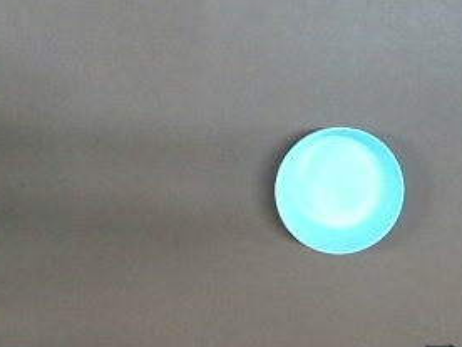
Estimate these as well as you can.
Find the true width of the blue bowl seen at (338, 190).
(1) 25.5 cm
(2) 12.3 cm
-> 2
